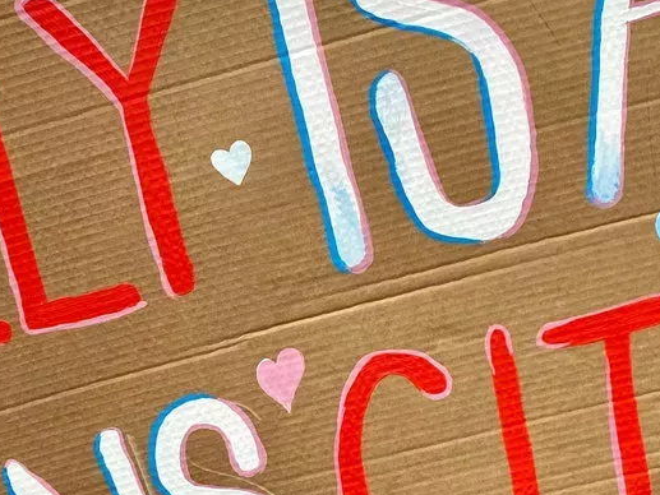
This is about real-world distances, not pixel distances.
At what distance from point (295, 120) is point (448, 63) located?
0.40 feet

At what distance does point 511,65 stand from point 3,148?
1.28ft

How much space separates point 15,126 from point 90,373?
0.68 feet

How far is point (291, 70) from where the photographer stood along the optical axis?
92 centimetres

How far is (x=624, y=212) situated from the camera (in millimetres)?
1007

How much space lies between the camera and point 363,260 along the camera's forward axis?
98cm

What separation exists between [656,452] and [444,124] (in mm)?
348

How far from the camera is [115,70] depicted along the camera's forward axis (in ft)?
2.94

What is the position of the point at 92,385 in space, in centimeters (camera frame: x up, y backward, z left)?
(-11, -96, 19)

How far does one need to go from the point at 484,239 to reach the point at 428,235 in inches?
1.8

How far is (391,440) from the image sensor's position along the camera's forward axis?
1033mm

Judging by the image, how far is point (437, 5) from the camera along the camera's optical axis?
93 cm

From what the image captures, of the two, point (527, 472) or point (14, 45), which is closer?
point (14, 45)

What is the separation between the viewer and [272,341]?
98 cm

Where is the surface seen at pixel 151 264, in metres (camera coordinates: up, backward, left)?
(-0.01, -0.94, 0.14)

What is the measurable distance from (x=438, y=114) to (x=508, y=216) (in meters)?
0.10

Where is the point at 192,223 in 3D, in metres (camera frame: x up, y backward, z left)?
(0.02, -0.94, 0.11)

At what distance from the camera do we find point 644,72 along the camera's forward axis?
98 cm

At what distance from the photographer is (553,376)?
1043 millimetres

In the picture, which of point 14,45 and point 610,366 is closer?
point 14,45
